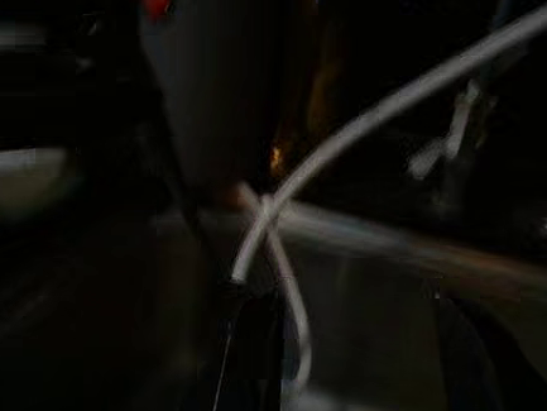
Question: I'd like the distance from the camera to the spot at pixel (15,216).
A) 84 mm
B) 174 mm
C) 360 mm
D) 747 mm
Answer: C

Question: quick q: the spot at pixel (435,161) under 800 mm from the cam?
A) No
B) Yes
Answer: B

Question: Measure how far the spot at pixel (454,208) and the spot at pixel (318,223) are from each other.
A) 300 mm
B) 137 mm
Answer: B

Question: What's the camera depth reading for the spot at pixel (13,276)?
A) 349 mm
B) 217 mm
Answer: A

